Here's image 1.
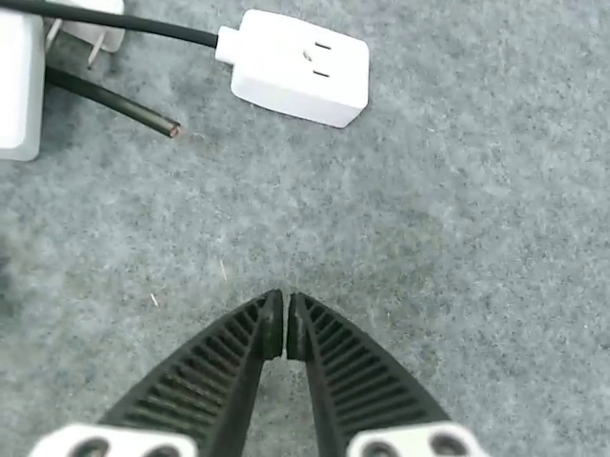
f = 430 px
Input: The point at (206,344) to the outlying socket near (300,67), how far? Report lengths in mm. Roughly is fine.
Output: About 105 millimeters.
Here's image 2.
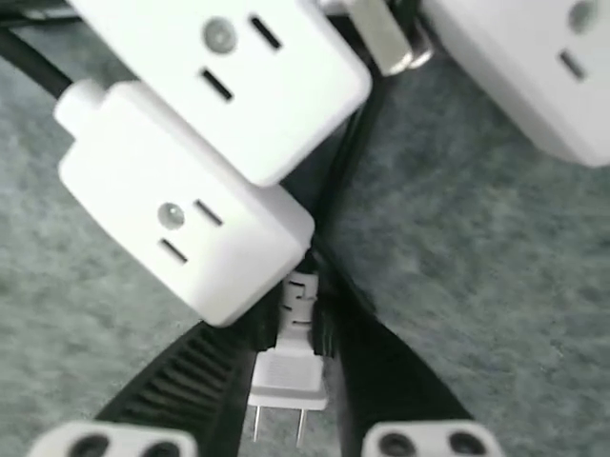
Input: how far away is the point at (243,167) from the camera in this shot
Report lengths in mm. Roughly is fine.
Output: About 85 millimeters.
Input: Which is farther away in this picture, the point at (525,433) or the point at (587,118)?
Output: The point at (525,433).
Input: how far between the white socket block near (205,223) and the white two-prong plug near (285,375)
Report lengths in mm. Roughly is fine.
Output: About 57 millimeters.
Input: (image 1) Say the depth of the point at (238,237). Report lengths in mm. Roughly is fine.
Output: About 157 millimeters.
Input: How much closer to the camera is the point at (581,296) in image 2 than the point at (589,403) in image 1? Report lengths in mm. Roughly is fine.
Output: 71 millimeters.
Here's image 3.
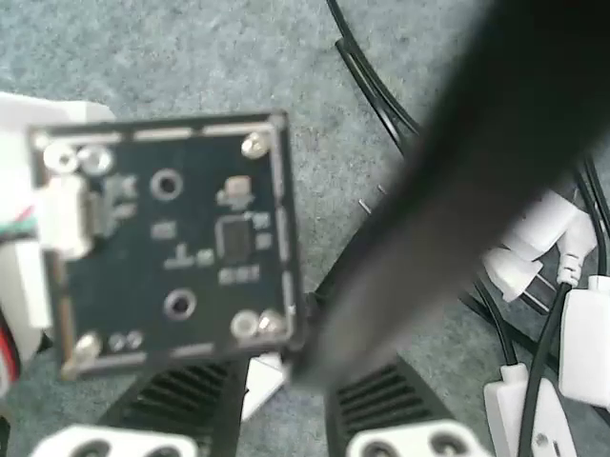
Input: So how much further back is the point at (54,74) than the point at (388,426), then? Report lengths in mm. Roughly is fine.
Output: About 149 millimeters.
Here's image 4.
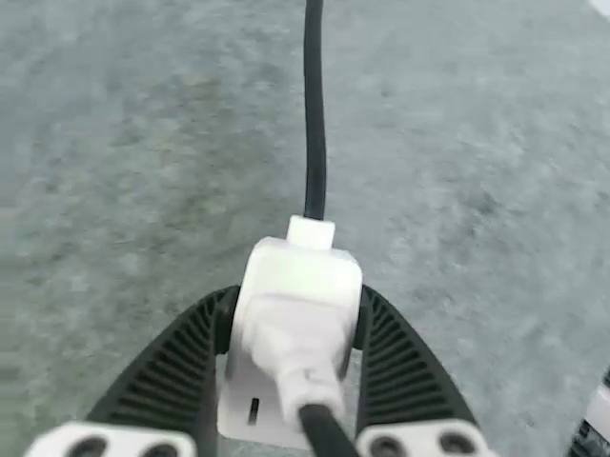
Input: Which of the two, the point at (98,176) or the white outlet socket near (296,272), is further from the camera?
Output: The point at (98,176).
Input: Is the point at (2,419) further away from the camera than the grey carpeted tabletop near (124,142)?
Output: Nope.
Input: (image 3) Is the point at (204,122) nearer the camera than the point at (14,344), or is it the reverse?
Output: The point at (204,122).
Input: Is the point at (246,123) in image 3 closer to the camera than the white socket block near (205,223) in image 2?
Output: Yep.
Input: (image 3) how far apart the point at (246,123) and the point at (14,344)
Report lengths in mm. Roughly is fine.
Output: About 80 millimeters.
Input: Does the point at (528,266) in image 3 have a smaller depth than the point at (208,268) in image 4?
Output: Nope.
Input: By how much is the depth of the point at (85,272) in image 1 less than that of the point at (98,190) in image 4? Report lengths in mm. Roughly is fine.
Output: 34 millimeters.
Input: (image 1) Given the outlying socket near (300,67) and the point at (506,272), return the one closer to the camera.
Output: The outlying socket near (300,67).
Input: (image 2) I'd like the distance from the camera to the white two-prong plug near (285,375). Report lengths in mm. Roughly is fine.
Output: About 124 millimeters.
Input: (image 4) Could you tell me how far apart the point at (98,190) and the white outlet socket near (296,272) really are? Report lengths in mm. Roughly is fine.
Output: About 104 millimeters.
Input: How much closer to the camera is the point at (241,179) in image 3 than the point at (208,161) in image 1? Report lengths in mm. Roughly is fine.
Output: 91 millimeters.
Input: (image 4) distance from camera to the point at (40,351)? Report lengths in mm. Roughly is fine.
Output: About 151 millimeters.
